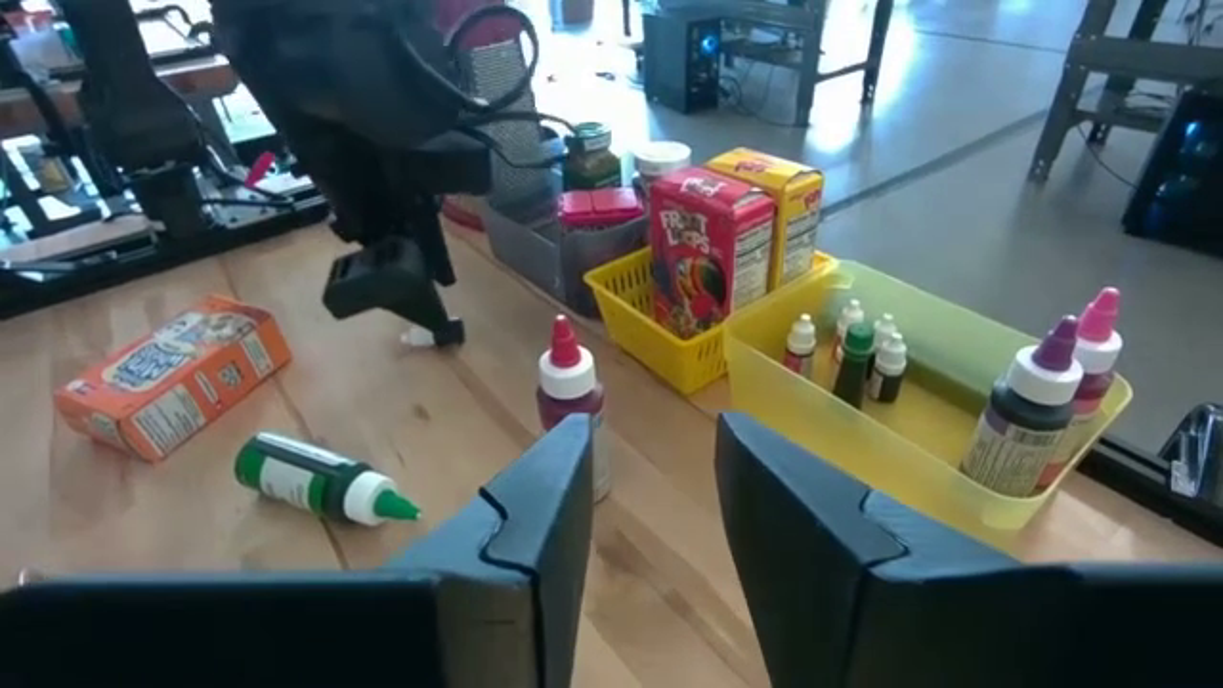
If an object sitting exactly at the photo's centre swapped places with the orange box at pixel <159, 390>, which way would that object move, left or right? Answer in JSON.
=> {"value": "left"}
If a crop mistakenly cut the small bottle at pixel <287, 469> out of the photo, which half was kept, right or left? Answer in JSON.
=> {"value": "right"}
